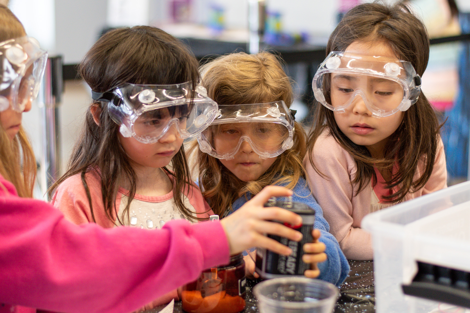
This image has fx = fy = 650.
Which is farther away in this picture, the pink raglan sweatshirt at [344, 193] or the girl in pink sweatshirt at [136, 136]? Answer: I think the pink raglan sweatshirt.
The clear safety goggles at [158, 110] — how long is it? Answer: Roughly 18.9 cm.
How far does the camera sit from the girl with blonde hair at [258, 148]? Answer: Close to 113.8 cm.
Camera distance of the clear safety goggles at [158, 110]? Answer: I'd estimate 98.2 cm.
